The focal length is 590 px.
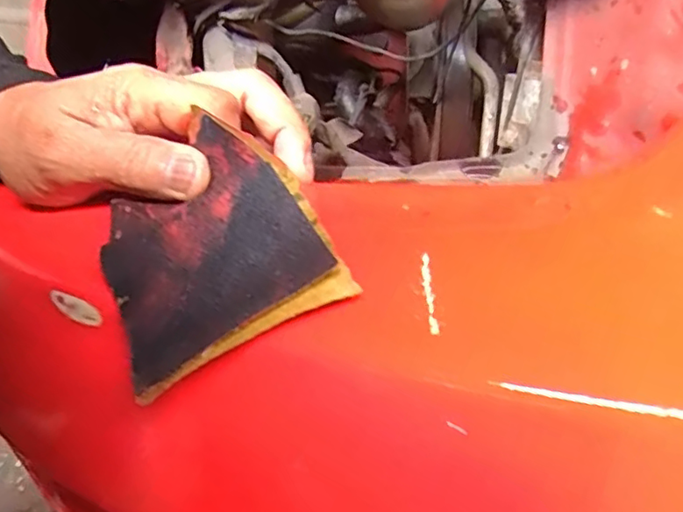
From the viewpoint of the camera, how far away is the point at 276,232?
0.619 ft

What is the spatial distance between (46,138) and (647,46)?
25.6 centimetres

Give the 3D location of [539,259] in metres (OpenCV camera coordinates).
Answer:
(0.066, 0.001, 0.197)

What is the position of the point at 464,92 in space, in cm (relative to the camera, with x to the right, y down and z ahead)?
(9.1, -12.2, 44.2)

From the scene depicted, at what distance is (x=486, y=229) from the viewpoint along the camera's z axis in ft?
0.662

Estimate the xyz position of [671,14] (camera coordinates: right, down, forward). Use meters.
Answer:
(0.139, -0.102, 0.251)

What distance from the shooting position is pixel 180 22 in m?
0.458

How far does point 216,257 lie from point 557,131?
0.649 feet

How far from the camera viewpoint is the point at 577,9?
11.22 inches

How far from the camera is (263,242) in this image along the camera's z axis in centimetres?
18.9

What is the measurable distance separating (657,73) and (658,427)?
0.182 metres

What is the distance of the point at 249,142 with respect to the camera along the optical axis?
22.2 centimetres

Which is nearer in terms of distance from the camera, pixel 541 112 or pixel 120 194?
pixel 120 194

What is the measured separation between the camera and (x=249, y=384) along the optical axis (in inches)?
6.87

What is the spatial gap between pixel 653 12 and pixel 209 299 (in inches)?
8.79

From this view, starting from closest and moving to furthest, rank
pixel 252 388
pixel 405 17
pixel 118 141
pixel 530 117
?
pixel 252 388, pixel 118 141, pixel 530 117, pixel 405 17

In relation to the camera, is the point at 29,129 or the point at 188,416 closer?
the point at 188,416

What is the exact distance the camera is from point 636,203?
0.604 ft

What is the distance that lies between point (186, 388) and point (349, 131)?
0.228 m

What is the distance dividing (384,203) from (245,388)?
3.38 inches

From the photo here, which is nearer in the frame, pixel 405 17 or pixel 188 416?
pixel 188 416

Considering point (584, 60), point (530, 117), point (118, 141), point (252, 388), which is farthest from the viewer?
point (530, 117)

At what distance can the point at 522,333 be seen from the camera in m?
0.197
